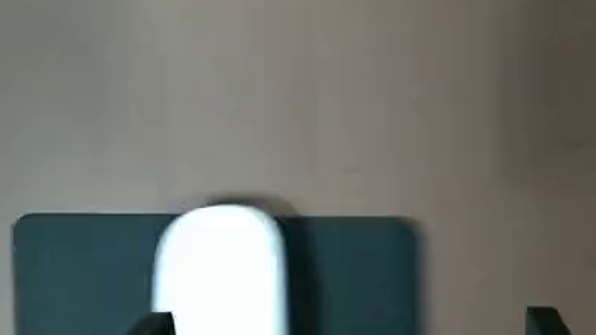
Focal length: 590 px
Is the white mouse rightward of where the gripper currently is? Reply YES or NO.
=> NO
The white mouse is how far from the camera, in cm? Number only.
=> 26.8
